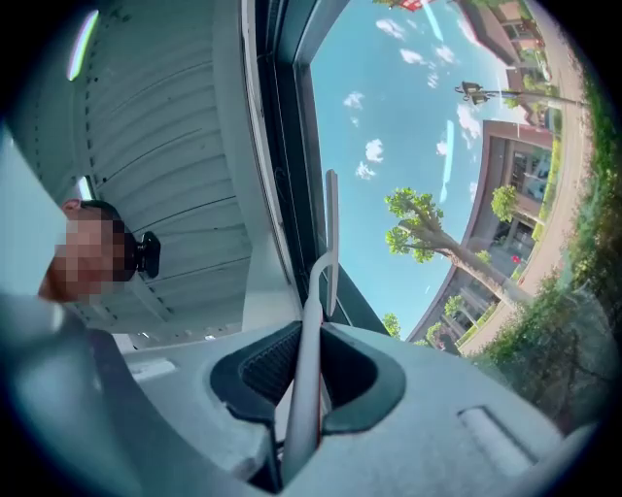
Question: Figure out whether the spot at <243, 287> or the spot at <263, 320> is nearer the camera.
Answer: the spot at <263, 320>

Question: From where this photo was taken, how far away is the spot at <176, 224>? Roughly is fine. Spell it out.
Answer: one hundred eighteen centimetres

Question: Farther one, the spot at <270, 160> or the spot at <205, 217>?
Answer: the spot at <205, 217>

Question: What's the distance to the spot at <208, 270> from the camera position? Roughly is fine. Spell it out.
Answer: one hundred fifty-three centimetres

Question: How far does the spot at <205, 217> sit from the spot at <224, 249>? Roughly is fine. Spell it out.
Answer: thirty-nine centimetres

